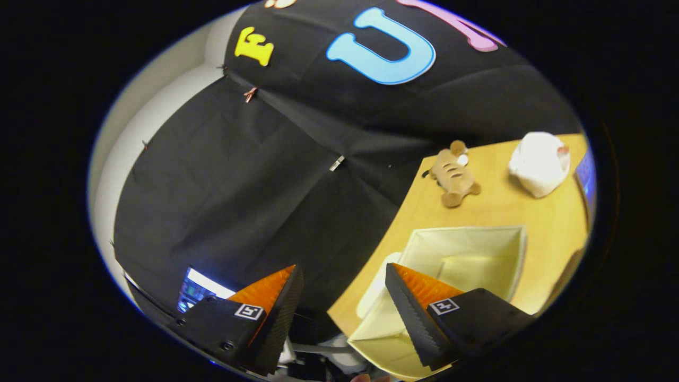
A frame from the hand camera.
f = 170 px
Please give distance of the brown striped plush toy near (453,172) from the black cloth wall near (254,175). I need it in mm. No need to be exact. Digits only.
857
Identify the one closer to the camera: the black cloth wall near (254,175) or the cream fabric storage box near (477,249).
cream fabric storage box
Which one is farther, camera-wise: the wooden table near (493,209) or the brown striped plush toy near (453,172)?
brown striped plush toy
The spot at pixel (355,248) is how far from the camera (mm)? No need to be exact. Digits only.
914
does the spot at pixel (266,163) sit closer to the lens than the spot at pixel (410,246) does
no
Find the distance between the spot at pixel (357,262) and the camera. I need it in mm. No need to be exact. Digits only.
911
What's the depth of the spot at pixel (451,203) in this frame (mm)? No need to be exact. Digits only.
407
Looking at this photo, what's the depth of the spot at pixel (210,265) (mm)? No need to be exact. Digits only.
664
